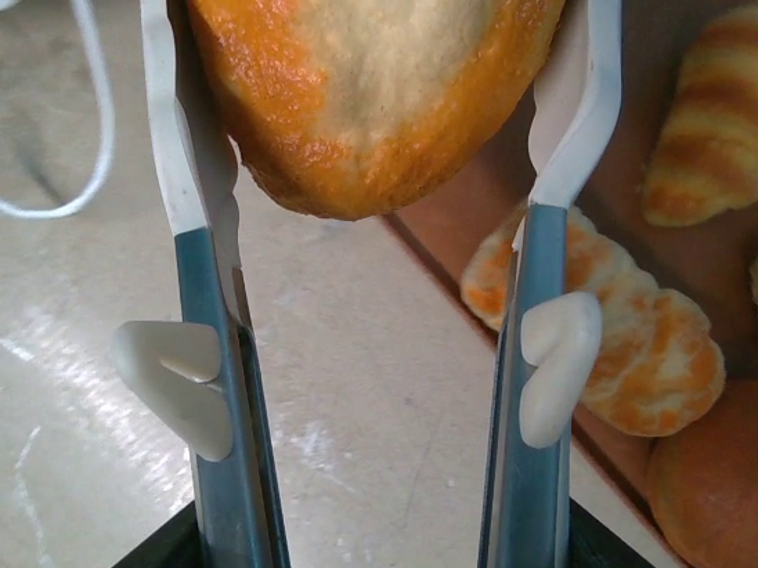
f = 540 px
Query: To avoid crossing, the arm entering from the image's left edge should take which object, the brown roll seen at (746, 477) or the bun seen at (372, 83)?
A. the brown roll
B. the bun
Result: B.
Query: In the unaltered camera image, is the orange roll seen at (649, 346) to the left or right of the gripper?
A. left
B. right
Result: B.
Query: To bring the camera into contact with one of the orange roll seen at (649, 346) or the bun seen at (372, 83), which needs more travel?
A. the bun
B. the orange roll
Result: B.
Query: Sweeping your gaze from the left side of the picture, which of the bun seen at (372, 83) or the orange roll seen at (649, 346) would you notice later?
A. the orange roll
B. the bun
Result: A.
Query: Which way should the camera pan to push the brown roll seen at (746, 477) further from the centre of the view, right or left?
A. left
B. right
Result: A.
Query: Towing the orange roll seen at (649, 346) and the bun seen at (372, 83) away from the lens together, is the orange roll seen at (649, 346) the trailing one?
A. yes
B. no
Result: B.
